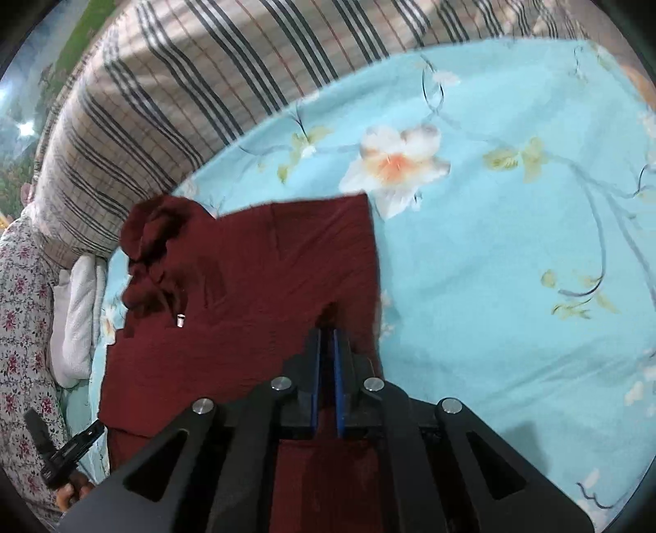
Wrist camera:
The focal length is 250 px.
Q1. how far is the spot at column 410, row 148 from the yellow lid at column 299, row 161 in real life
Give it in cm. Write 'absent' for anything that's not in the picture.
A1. absent

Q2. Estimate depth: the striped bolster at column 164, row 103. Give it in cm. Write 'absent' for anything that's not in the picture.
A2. 24.1

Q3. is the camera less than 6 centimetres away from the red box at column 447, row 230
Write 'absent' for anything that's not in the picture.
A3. absent

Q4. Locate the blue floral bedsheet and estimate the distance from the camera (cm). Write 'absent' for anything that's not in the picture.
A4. column 512, row 246, 11.9 centimetres

